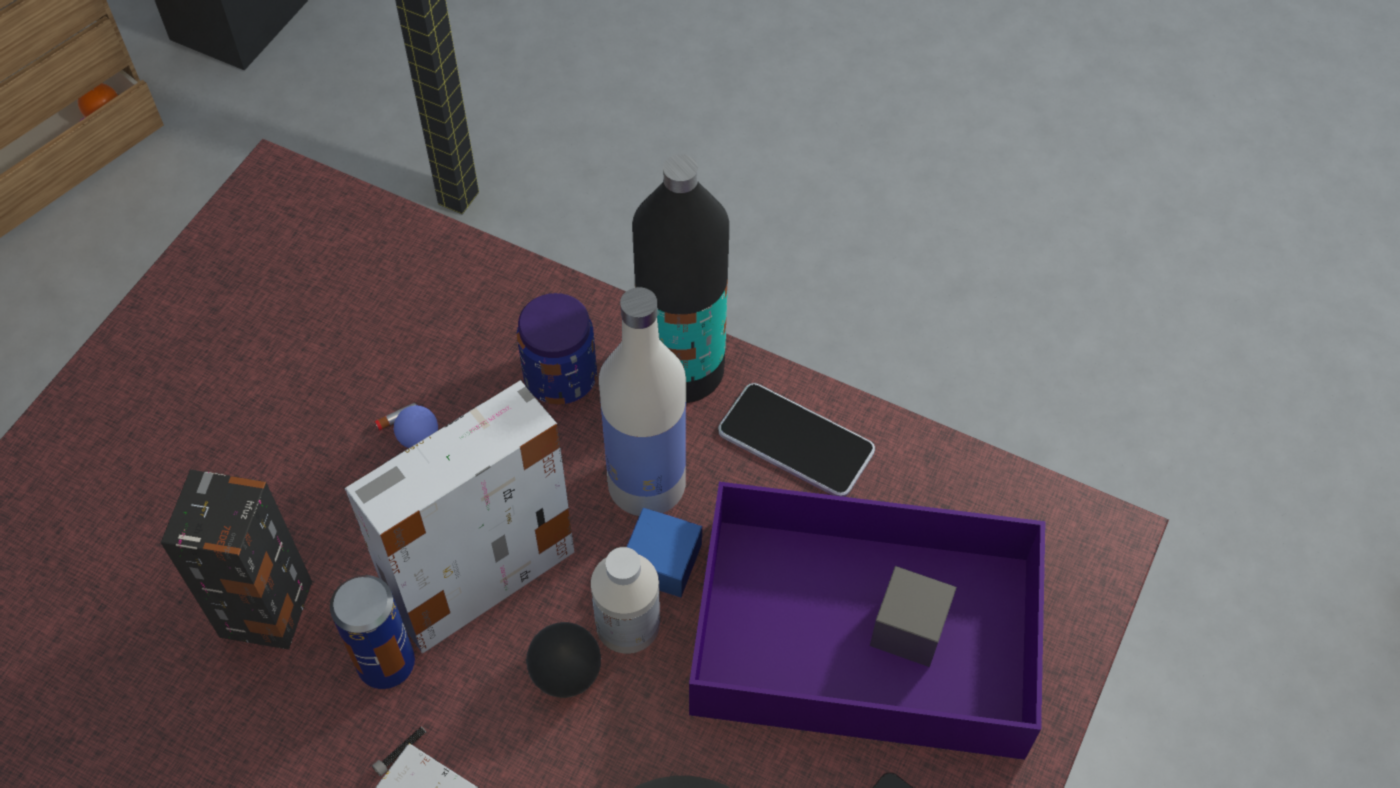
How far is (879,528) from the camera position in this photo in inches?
58.13

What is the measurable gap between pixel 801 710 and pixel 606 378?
13.15 inches

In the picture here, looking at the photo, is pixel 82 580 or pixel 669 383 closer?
pixel 669 383

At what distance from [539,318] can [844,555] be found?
37.1 cm

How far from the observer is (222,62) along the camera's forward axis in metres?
3.123

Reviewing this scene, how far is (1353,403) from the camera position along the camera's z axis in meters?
2.711

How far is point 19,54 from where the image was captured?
2.723 meters

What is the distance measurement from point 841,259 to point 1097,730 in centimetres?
96.2

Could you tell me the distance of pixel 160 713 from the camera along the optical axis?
1406 millimetres

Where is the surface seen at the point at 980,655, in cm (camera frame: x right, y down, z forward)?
(25.7, 24.0, 143.8)

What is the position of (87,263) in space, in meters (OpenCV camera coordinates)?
(-1.114, -0.237, 2.854)

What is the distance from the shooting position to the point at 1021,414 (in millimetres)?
2695

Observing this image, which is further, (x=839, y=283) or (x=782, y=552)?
(x=839, y=283)

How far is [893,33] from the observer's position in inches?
125.15

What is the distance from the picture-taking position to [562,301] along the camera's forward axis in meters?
1.531

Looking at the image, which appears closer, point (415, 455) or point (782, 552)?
point (415, 455)

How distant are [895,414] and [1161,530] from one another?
280 millimetres
